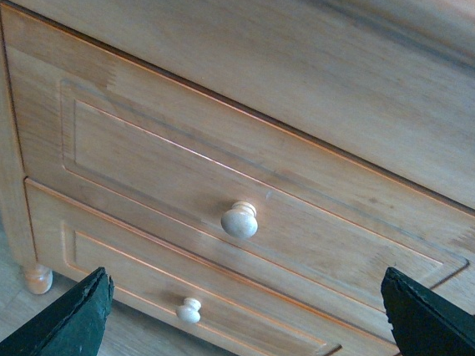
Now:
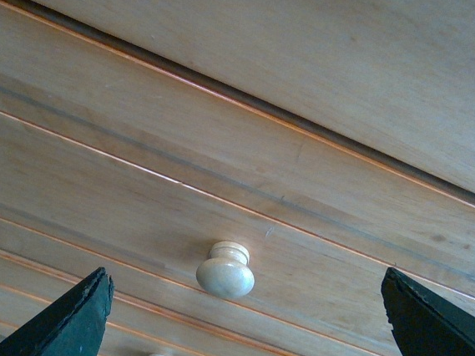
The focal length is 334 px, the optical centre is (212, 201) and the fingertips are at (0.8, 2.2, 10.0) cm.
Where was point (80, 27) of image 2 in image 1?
[165, 72]
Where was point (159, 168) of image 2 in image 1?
[202, 151]
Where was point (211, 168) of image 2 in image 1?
[232, 151]
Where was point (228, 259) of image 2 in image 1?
[241, 210]
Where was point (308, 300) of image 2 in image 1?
[297, 248]
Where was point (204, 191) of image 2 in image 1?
[228, 166]
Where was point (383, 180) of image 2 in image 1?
[333, 160]
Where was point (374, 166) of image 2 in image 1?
[327, 152]
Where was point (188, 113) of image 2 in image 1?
[219, 118]
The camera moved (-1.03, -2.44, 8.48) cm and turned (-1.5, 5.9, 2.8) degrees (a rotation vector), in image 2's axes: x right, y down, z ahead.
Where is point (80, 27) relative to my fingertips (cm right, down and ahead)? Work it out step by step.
Same point in image 1: (165, 72)
Lens distortion: small
Without the rotation = (165, 72) rotated by (1.5, -5.9, -2.8) degrees = (122, 62)
Disparity in x = 122 − 80 = 42 px
Pixels from centre = 122 − 212 = -90 px
Depth = (focal length × move right − pixels from centre × move ahead) ÷ disparity = (334 × (-1.03) − (-90) × 8.48) ÷ 42 = (-344.02 − (-763.2)) ÷ 42 = 419.18 ÷ 42 = 10.0 cm
Right of the camera = (x − centre x) × depth ÷ focal length = (80 − 212) × 10.0 ÷ 334 = -4.0 cm
Down from the camera = (y − centre y) × depth ÷ focal length = (27 − 201) × 10.0 ÷ 334 = -5.2 cm
From the fingertips = (right, down, depth) − fingertips = (-4.0, -5.2, 10.0) − (0.8, 2.2, 10.0) = (-4.8, -7.4, 0.0) cm
Between the fingers? no
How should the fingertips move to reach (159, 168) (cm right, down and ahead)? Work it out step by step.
Same point in image 1: (202, 151)
Lens distortion: small
Without the rotation = (202, 151) rotated by (1.5, -5.9, -2.8) degrees = (165, 143)
Disparity in y = 143 − 168 = -25 px
Pixels from centre = 143 − 201 = -58 px
Depth = (focal length × move down − pixels from centre × move ahead) ÷ disparity = (334 × (-2.44) − (-58) × 8.48) ÷ (-25) = (-814.96 − (-491.84)) ÷ (-25) = -323.12 ÷ (-25) = 12.9 cm
Right of the camera = (x − centre x) × depth ÷ focal length = (159 − 212) × 12.9 ÷ 334 = -2.0 cm
Down from the camera = (y − centre y) × depth ÷ focal length = (168 − 201) × 12.9 ÷ 334 = -1.3 cm
From the fingertips = (right, down, depth) − fingertips = (-2.0, -1.3, 12.9) − (0.8, 2.2, 10.0) = (-2.8, -3.5, 2.9) cm
Between the fingers? no
